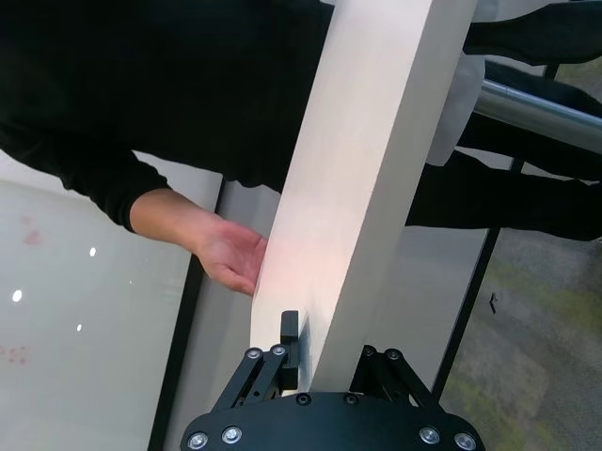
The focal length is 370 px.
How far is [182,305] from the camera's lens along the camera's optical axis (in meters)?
1.288

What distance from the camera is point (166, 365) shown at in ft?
4.388

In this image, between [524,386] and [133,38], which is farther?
[524,386]

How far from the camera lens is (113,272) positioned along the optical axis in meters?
1.256

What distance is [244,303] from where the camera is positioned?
4.323 ft

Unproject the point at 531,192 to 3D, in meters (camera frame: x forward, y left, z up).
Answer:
(0.792, -0.509, 0.081)

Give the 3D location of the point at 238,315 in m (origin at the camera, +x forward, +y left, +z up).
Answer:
(1.324, 0.209, -0.308)

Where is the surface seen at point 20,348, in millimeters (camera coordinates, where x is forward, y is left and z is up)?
(1279, 967, -416)

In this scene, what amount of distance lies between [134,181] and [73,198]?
789 mm

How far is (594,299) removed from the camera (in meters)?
0.927

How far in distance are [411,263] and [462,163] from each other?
0.659 m

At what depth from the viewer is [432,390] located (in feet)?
4.785

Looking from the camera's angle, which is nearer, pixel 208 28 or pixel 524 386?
pixel 208 28

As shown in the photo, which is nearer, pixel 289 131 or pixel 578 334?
pixel 289 131

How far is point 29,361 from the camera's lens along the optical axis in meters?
1.291

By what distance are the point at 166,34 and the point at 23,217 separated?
1024 mm

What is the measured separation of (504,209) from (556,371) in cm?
53.1

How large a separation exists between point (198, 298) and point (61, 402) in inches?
25.45

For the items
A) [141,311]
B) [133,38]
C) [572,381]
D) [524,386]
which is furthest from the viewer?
[141,311]

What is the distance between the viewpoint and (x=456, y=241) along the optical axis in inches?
53.36

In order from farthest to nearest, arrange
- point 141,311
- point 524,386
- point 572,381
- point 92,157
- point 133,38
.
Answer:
1. point 141,311
2. point 524,386
3. point 572,381
4. point 92,157
5. point 133,38

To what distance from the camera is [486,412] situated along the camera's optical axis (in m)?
1.189

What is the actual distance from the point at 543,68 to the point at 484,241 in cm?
63.9
